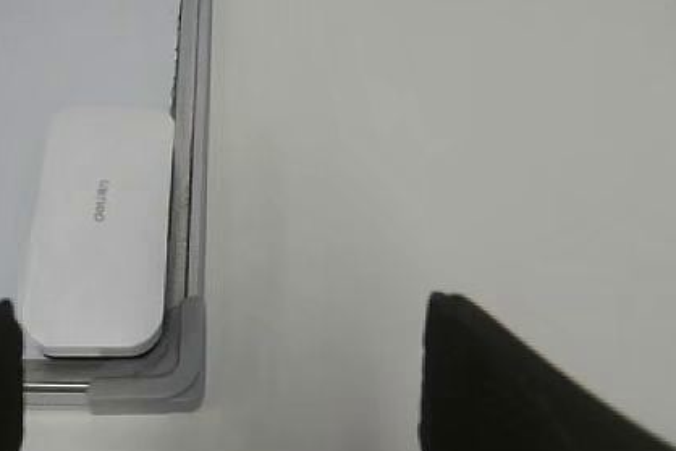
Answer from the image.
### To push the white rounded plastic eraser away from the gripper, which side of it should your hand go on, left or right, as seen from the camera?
Right

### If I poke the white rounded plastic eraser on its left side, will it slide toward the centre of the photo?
Yes

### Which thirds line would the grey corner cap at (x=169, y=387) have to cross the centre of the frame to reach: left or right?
Right

